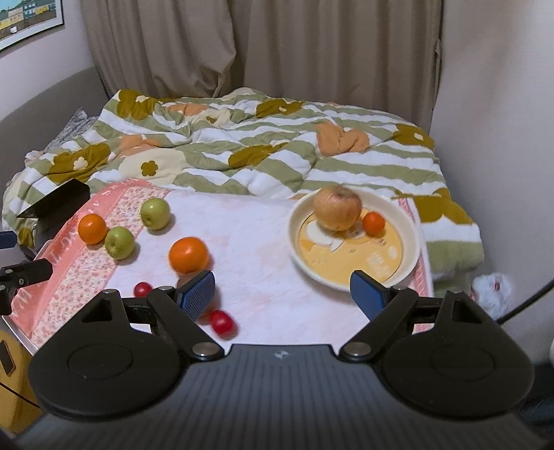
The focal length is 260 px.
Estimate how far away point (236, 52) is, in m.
1.220
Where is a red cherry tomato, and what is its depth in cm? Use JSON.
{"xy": [222, 324], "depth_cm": 27.7}
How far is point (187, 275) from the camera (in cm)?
32.4
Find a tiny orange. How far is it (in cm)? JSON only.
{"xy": [374, 222], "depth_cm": 37.6}
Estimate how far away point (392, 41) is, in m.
1.073
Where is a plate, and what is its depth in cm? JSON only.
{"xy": [328, 257], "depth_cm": 36.6}
